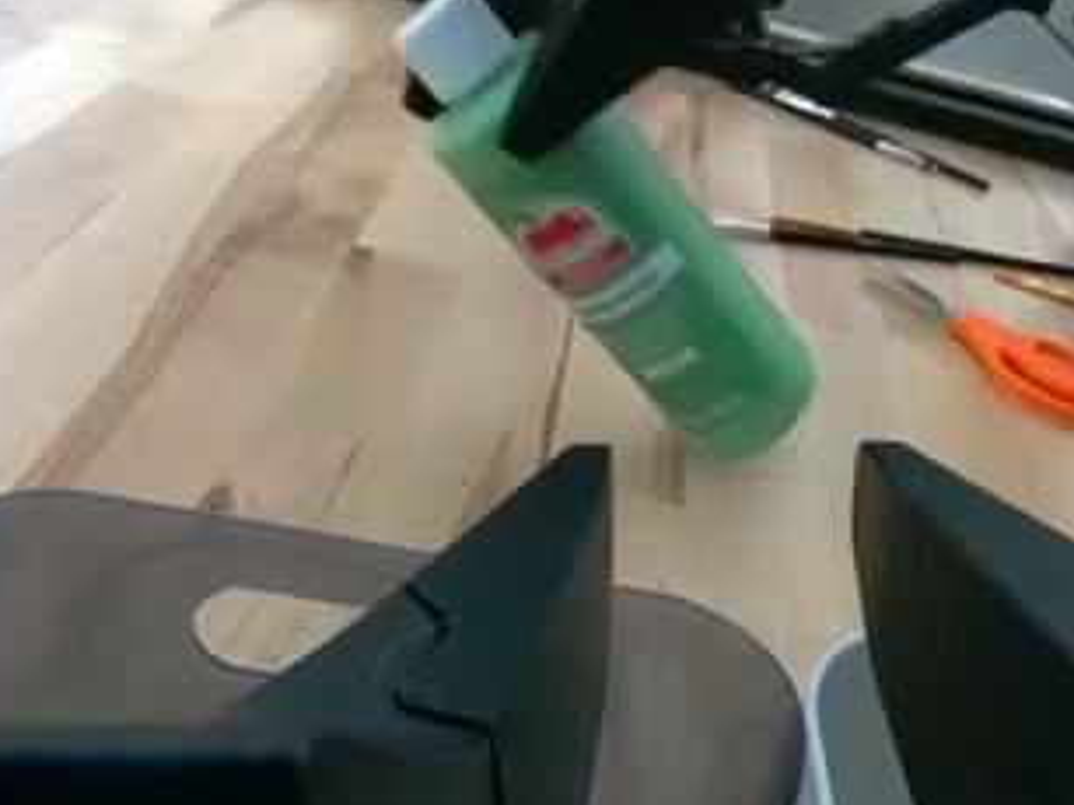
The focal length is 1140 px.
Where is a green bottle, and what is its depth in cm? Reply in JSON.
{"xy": [596, 211], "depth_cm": 30.3}
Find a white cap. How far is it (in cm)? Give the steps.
Pixel: (456, 43)
Opposite edges: (414, 74), (493, 11)
Size in pixels = √((493 − 414)² + (74 − 11)²) = 101 px
Physical size ≈ 2.6 cm
Depth = focal length × physical size / size in pixels = 1140 × 2.6 / 101 = 29.3 cm
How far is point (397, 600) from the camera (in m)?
0.072
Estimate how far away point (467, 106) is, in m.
0.292
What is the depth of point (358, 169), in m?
0.485
